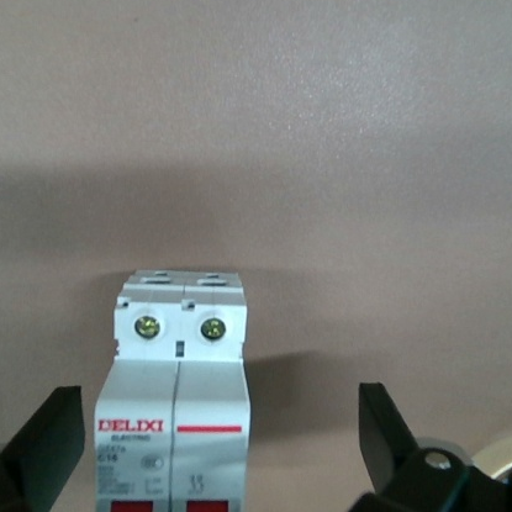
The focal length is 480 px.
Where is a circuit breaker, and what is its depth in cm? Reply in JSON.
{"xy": [178, 396], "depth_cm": 11.3}
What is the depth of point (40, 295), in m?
0.165
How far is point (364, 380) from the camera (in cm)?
18.0
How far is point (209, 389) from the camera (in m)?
0.117
